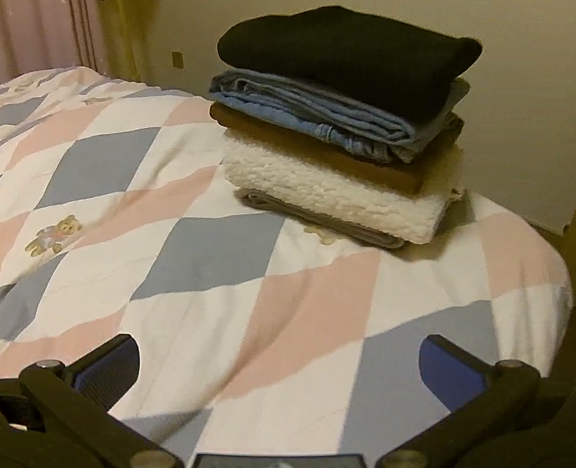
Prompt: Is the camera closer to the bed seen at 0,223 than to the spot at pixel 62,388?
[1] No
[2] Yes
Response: 1

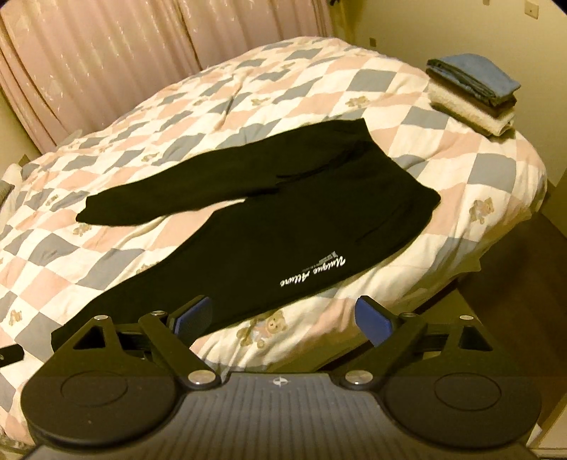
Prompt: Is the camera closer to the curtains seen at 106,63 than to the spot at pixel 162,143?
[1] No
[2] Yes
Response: 1

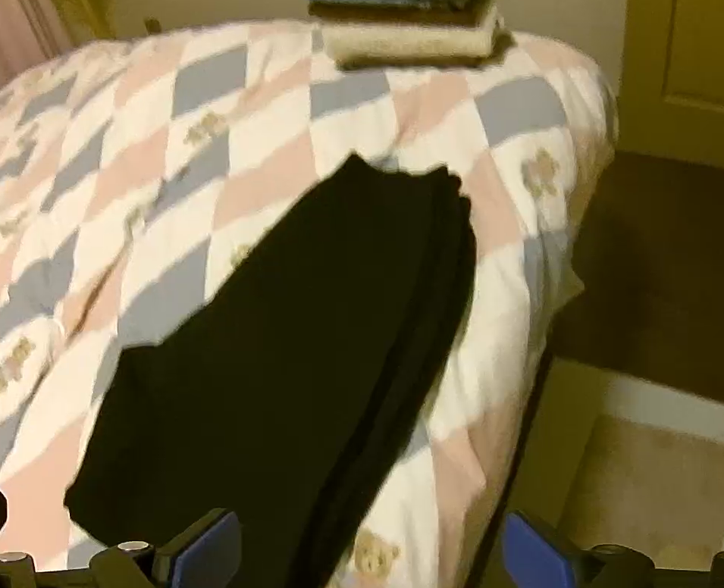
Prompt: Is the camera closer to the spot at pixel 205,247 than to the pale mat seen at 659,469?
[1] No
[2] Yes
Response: 2

